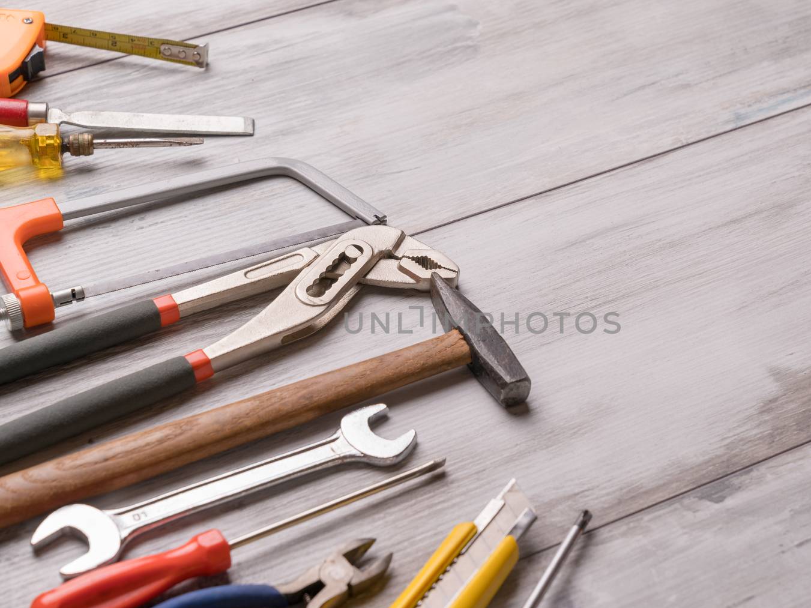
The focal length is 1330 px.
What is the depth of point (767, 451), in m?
0.65
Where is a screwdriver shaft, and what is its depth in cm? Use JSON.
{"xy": [337, 502], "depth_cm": 60.8}
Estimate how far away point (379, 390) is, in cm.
65.0
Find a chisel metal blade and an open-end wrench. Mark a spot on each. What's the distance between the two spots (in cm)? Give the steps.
Chisel metal blade: pixel (155, 123), depth ~ 77.2 cm
Open-end wrench: pixel (217, 491), depth ~ 61.1 cm
Difference in the image plane ~ 20.4 cm
Depth difference = 77.2 - 61.1 = 16.1 cm
Total distance = sqrt(difference in the image plane**2 + depth difference**2) = sqrt(20.4**2 + 16.1**2) = 26.0 cm
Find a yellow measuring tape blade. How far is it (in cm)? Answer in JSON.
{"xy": [131, 45], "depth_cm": 82.0}
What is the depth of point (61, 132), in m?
0.76
